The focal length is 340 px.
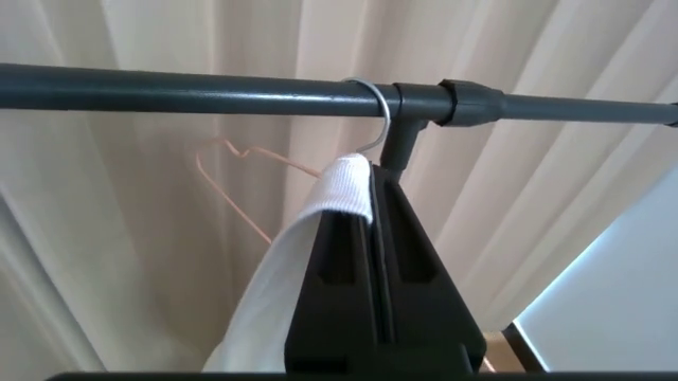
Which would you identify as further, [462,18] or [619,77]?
[619,77]

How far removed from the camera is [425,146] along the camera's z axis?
0.655 metres

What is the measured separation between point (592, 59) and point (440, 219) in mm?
424

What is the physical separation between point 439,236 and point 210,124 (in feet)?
1.947

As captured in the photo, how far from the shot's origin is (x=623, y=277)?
103.7 cm

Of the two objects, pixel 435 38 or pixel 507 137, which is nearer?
pixel 435 38

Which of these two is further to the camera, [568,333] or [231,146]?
[568,333]

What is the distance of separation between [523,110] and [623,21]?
0.496 m

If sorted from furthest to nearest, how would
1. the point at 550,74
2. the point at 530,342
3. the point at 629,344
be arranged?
the point at 530,342, the point at 629,344, the point at 550,74

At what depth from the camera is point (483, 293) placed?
1.197m

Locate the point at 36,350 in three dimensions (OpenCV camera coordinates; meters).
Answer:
(-0.653, 0.345, 0.743)

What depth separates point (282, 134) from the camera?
1.795ft

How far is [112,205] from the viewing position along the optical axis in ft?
1.880

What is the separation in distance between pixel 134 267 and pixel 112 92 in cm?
60.9

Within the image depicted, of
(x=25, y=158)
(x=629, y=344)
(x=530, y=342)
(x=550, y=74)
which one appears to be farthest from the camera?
(x=530, y=342)

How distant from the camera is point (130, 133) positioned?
49.6 centimetres

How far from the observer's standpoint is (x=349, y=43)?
1.640 feet

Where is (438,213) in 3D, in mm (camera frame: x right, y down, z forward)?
(234, 49, 799)

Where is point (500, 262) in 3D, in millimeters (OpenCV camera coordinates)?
(511, 221, 1071)

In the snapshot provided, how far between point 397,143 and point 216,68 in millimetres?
347

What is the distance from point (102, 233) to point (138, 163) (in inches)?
6.73

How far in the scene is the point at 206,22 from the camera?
44.5cm

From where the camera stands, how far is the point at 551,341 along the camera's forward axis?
1.281 metres
